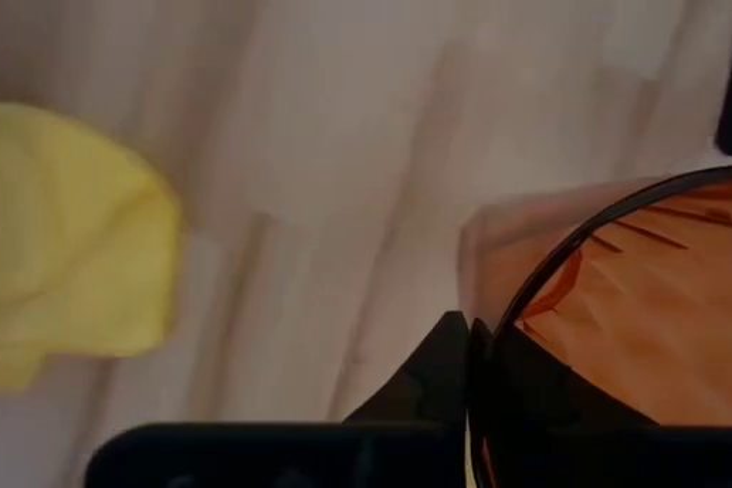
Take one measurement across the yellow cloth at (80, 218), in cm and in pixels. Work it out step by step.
Physical size ≈ 13.2 cm
Edges: (80, 124), (80, 353)
Size in pixels = 353 - 124 = 229 px
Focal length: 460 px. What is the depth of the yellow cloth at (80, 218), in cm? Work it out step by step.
Distance from the camera = focal length × physical size / size in pixels = 460 × 13.2 / 229 = 26.5 cm
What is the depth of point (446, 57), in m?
0.278
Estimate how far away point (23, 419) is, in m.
0.281
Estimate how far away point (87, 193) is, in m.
0.256
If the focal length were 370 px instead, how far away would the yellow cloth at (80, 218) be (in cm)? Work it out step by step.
Distance from the camera = focal length × physical size / size in pixels = 370 × 13.2 / 229 = 21.3 cm
